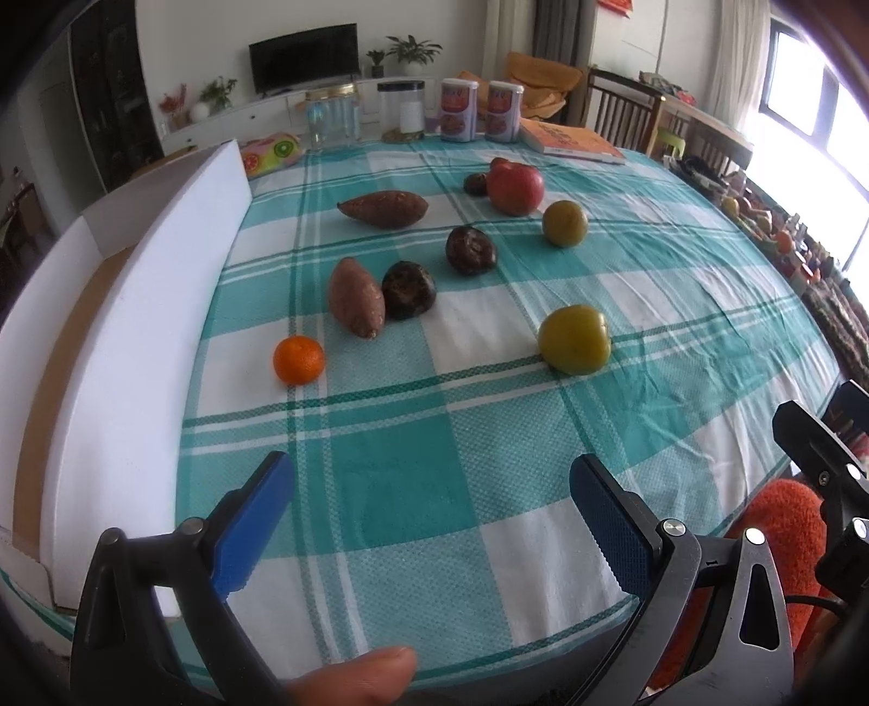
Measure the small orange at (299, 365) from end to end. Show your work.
Actual size ≈ 3.3 cm
Edge pixels: (290, 335), (306, 384)
Size in pixels = √((306 - 290)² + (384 - 335)²) = 52 px
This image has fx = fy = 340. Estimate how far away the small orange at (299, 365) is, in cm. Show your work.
Distance = focal length × actual size / size in pixels = 340 × 3.3 / 52 = 21.6 cm
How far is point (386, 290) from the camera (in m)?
0.243
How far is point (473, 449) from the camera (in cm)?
18.9
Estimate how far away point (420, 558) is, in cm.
15.4
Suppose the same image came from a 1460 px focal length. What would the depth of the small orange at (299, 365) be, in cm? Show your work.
Distance = focal length × actual size / size in pixels = 1460 × 3.3 / 52 = 92.7 cm
